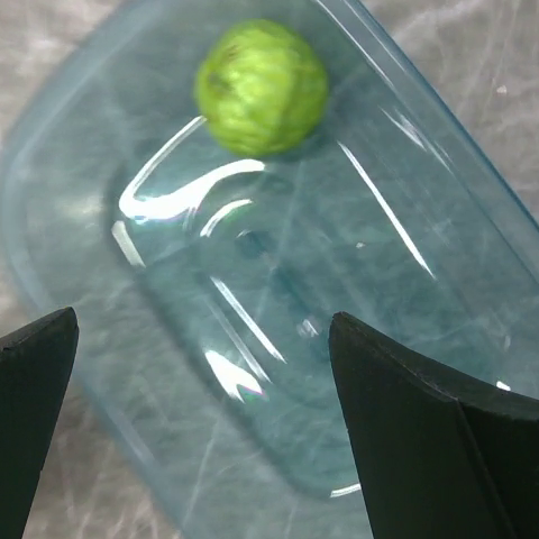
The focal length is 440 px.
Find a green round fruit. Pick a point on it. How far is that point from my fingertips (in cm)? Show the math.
Where the fingertips would meet: pixel (199, 322), depth ≈ 14.9 cm
Green round fruit: pixel (263, 83), depth ≈ 22.2 cm
Ahead = object depth - fingertip depth = 22.2 - 14.9 = 7.3 cm
Right of the fingertips ≈ 3.0 cm
Down from the fingertips ≈ -11.1 cm
Total distance = √(ahead² + right² + down²) = √(7.3² + 3.0² + (-11.1)²) = 13.6 cm
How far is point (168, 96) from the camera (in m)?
0.311
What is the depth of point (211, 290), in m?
0.323
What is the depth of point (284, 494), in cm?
33.0
